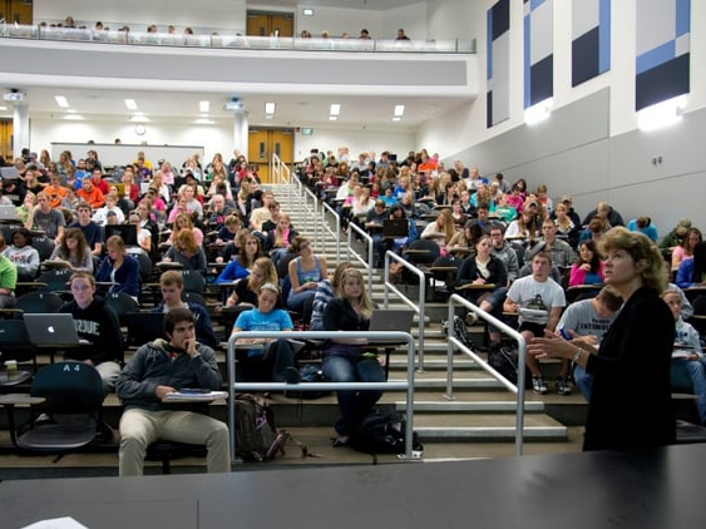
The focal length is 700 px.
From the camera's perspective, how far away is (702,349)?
6.64 m

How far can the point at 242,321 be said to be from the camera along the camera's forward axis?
6.43 m

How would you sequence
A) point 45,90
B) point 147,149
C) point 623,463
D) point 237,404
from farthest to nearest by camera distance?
point 147,149 → point 45,90 → point 237,404 → point 623,463

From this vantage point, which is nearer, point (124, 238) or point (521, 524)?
point (521, 524)

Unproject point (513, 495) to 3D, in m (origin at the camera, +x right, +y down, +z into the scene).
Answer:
(0.39, 0.56, 1.72)

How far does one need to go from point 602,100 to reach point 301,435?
1133 centimetres

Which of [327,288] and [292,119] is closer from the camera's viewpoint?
[327,288]

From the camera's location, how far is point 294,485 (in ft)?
5.78

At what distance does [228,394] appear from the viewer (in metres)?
4.95

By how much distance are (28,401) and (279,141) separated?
2392 cm

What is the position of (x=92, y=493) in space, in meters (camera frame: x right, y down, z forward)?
(-0.64, 0.56, 1.70)

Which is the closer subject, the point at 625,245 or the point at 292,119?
the point at 625,245

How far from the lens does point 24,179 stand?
51.1ft

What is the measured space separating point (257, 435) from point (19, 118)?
65.9 feet

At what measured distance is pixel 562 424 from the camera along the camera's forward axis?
21.3ft

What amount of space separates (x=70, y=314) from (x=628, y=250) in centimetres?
460

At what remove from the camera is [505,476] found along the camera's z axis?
6.08ft

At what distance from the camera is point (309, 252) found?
8.36 m

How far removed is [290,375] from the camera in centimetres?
523

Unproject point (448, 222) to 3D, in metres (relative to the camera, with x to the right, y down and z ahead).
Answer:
(1.49, -0.66, 11.02)

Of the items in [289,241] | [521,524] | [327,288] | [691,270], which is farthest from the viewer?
[289,241]

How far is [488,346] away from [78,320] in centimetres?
431

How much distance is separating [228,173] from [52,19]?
36.4 feet
